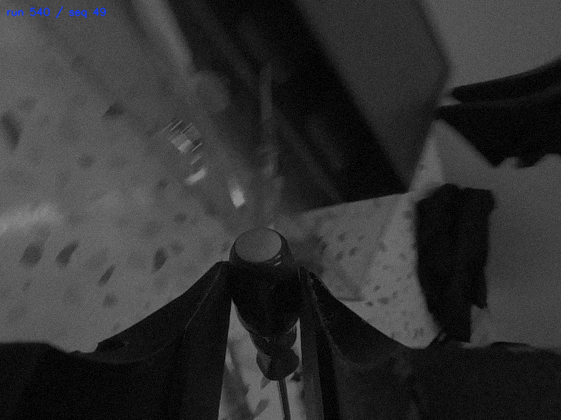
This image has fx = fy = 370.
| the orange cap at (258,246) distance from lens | 0.135 m. |
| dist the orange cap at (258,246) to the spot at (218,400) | 0.052 m. |
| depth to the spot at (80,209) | 0.288 m. |
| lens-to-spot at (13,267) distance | 0.253 m. |
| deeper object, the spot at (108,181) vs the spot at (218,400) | The spot at (108,181). |
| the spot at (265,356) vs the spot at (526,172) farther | The spot at (526,172). |
